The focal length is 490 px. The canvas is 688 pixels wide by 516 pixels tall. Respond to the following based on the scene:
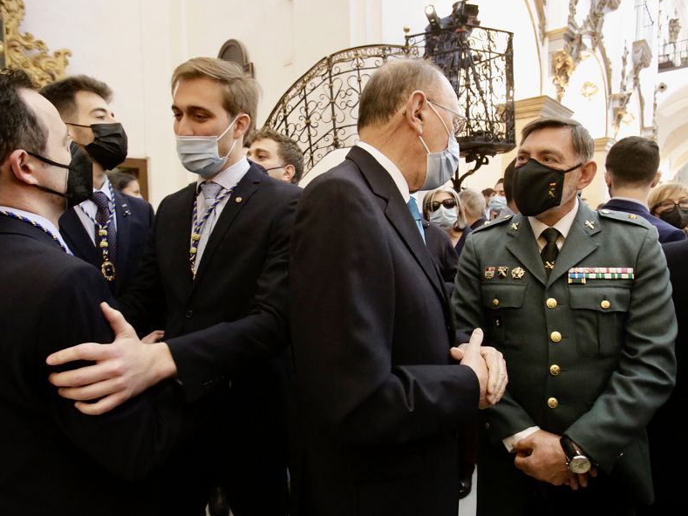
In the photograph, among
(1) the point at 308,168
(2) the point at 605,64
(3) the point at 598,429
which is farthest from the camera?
(2) the point at 605,64

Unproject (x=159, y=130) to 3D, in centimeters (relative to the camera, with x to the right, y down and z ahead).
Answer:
(-253, -175, 668)

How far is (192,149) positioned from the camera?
1781 mm

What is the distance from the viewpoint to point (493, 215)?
6.36 m

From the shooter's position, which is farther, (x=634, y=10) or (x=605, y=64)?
(x=634, y=10)

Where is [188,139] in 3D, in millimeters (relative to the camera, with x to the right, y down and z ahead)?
(-566, -432, 1779)

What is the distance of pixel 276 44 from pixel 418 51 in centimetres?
245

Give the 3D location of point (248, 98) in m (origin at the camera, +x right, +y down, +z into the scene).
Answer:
(-0.37, -0.62, 1.88)

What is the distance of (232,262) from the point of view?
1.67 metres

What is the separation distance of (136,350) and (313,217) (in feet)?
1.67

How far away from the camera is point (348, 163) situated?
1.30m

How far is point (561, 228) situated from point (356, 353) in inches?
42.3

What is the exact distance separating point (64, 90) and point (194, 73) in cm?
76

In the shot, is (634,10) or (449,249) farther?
(634,10)

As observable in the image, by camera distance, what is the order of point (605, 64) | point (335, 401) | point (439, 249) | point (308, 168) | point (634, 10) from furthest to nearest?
point (634, 10) > point (605, 64) > point (308, 168) > point (439, 249) > point (335, 401)

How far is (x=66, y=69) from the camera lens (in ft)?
19.0

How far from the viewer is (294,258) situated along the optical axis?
1170mm

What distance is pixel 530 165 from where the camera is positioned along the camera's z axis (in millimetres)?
1739

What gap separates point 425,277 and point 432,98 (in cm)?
49

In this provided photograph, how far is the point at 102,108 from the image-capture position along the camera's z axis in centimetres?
212

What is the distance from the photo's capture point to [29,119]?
1095 mm

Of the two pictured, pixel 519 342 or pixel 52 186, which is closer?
pixel 52 186

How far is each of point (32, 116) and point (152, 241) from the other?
0.84 meters
